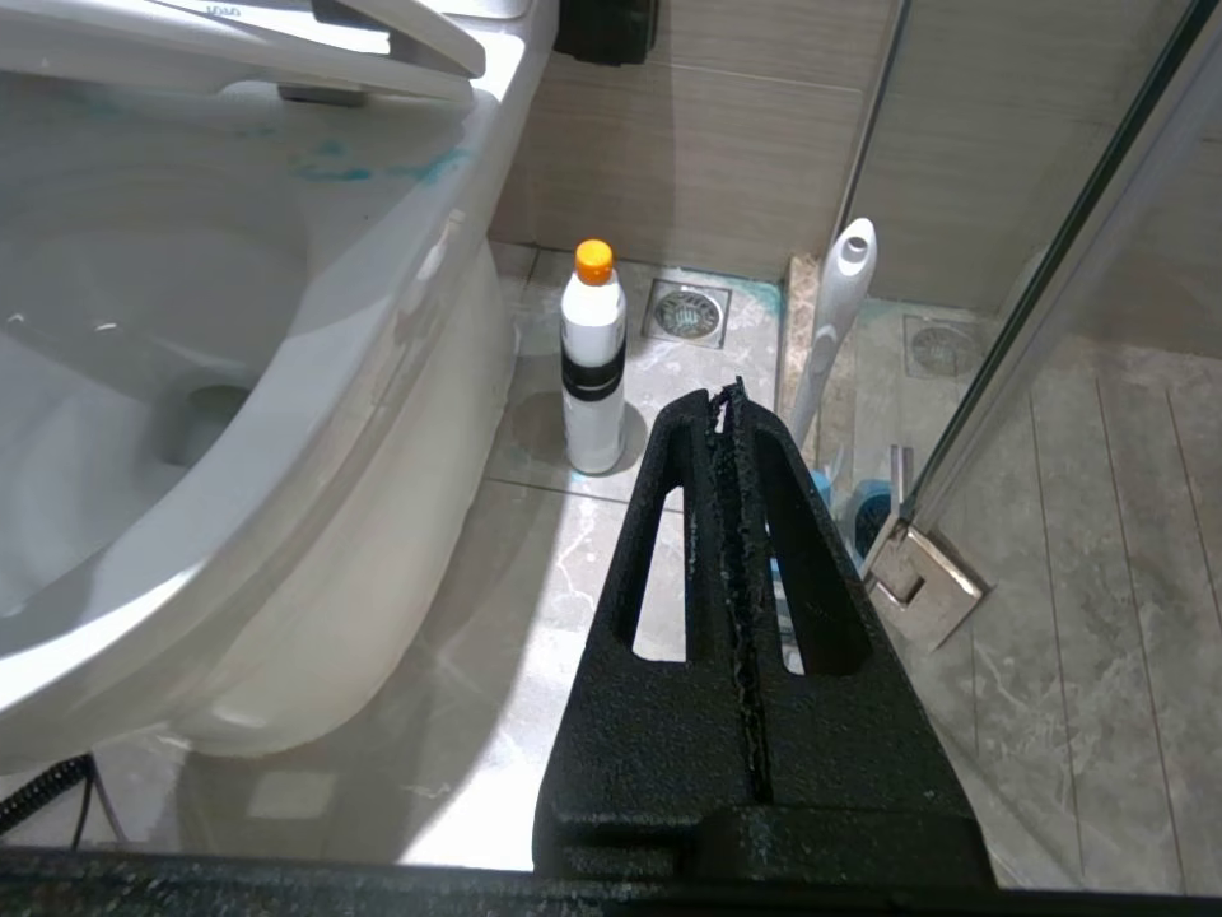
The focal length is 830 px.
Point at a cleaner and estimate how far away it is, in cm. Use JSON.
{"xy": [593, 359], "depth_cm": 74.2}
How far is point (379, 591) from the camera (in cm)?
69.6
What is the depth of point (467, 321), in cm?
77.3
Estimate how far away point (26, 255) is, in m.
0.577
